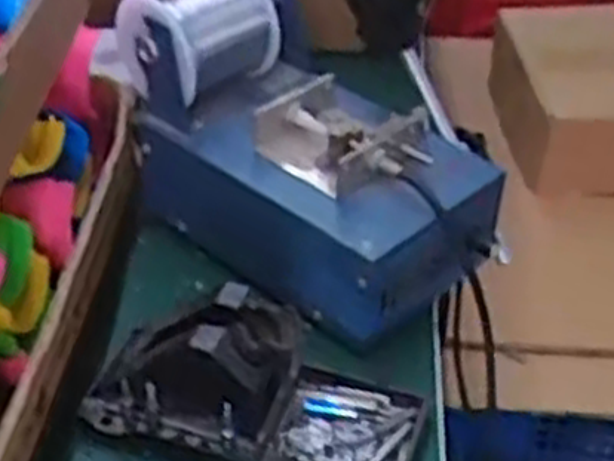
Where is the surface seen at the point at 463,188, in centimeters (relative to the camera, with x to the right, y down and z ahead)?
(8.2, -2.1, 57.7)

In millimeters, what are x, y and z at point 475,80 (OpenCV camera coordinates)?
(188, -167, 1244)

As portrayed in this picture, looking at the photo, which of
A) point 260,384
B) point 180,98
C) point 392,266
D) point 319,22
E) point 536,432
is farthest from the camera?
point 536,432

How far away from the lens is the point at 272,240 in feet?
1.933

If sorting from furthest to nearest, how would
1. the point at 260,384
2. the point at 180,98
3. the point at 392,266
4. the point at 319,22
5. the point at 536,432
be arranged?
the point at 536,432, the point at 319,22, the point at 180,98, the point at 392,266, the point at 260,384

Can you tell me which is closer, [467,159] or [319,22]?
[467,159]

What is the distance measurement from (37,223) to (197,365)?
116 mm

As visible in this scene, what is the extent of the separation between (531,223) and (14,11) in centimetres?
61.5

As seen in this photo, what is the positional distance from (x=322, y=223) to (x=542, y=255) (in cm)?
41.2

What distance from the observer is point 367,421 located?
1.736 feet

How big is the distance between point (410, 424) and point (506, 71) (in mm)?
555

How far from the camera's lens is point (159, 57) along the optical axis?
593 millimetres

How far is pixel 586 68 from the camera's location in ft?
3.269

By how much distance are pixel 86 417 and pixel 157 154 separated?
16.9 centimetres

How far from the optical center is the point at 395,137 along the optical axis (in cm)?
58.5

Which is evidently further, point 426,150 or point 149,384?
point 426,150

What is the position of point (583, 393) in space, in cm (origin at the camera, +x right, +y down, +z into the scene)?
(20.5, 12.1, 80.9)

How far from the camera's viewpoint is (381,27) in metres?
0.595

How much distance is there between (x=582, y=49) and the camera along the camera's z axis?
3.423ft

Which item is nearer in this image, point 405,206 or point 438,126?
point 405,206

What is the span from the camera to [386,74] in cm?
62.7

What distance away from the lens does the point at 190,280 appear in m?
0.615

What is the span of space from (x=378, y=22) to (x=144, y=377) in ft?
0.768
